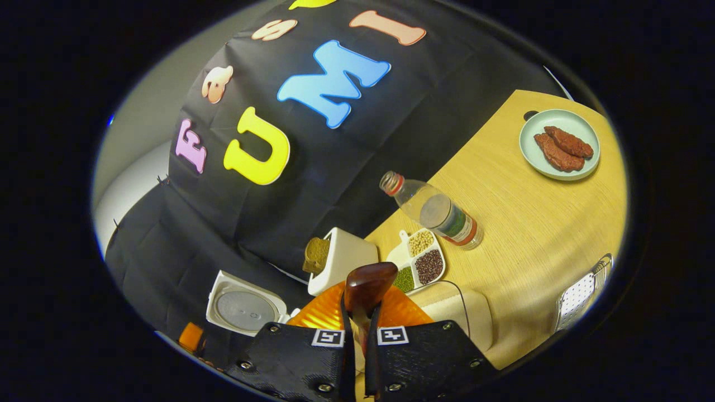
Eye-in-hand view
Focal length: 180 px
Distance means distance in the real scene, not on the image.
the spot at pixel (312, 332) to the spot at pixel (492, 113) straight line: 0.769 m
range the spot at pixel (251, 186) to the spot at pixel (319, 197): 0.333 m
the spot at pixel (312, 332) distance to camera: 0.062 m
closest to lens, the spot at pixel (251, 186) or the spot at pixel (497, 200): the spot at pixel (497, 200)
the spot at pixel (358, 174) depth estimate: 0.655 m
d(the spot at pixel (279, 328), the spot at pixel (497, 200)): 0.395 m
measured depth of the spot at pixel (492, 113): 0.438 m
